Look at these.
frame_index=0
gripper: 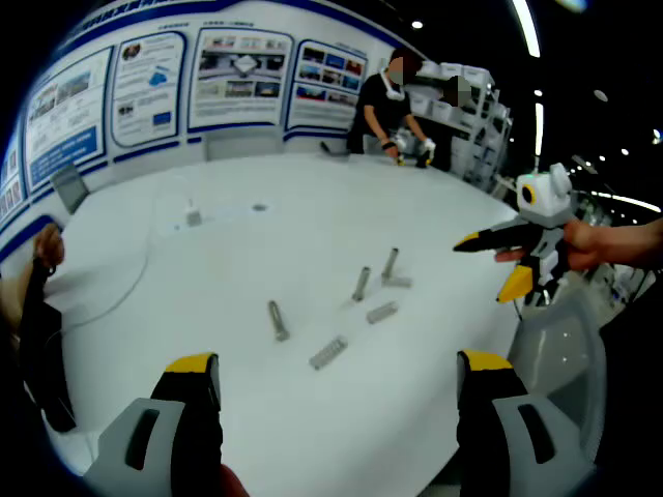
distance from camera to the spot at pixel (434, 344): 27 cm
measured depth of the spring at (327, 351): 24 cm
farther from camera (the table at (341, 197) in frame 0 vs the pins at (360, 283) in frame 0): the table
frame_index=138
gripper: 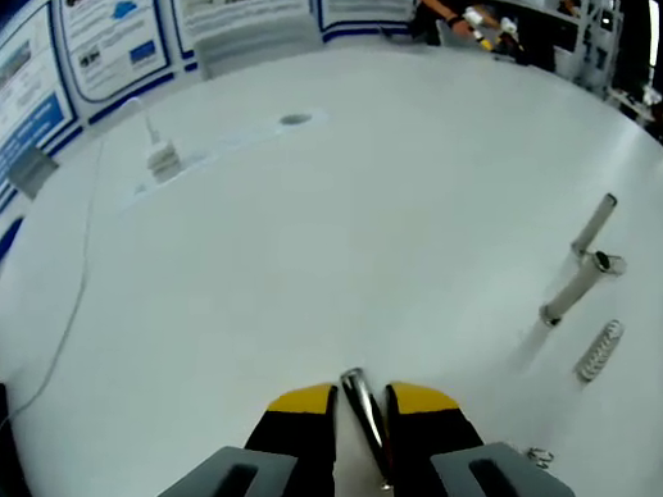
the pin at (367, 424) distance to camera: 10 cm
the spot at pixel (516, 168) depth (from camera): 23 cm
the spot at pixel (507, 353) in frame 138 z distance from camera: 12 cm
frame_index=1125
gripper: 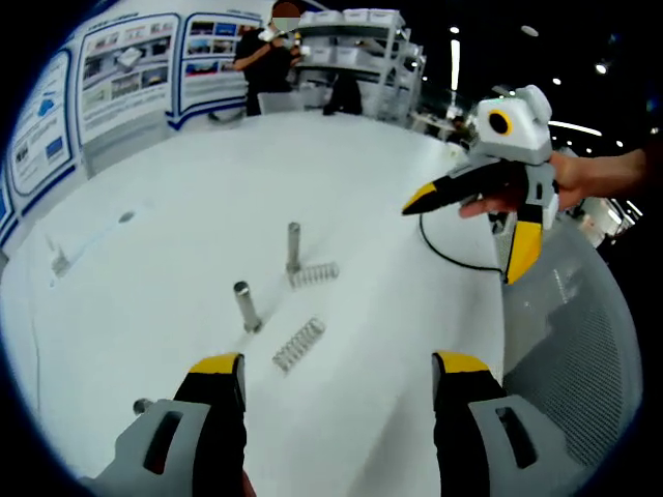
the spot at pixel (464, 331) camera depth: 20 cm
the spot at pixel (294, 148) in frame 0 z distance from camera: 221 cm
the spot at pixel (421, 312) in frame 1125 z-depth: 21 cm
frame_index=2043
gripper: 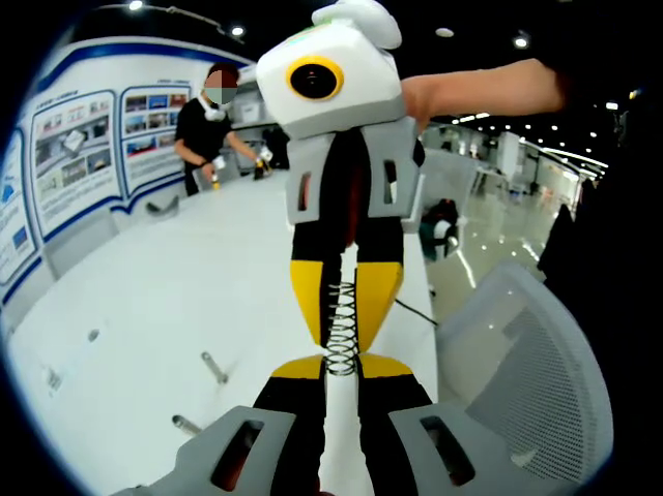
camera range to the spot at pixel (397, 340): 29 cm
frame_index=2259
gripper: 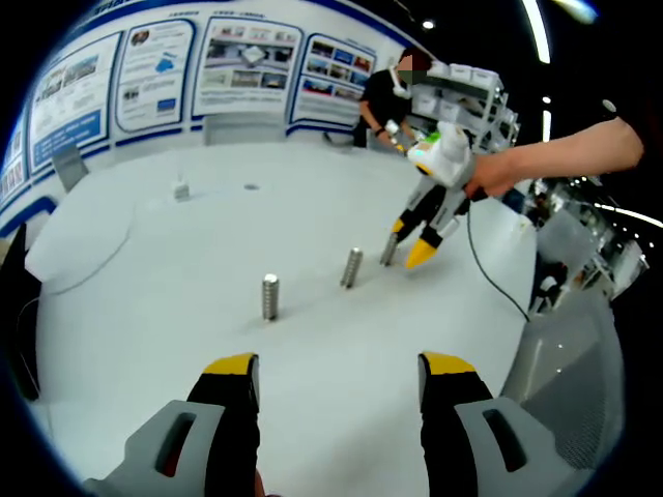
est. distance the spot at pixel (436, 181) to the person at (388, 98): 129 cm
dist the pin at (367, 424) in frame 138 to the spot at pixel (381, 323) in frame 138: 5 cm
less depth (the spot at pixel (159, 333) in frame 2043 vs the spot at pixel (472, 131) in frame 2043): the spot at pixel (159, 333) in frame 2043
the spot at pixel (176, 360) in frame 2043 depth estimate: 23 cm
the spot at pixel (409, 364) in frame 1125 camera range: 17 cm
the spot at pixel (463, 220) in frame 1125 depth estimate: 39 cm
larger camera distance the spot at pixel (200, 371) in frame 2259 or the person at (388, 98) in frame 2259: the person at (388, 98) in frame 2259
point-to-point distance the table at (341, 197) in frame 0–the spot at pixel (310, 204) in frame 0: 12 cm
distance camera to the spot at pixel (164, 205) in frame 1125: 29 cm
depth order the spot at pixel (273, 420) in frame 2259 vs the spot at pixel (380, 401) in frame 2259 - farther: the spot at pixel (380, 401) in frame 2259
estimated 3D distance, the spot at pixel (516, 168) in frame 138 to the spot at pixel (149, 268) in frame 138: 35 cm
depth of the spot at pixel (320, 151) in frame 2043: 12 cm
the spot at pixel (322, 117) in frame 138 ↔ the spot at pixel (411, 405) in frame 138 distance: 33 cm
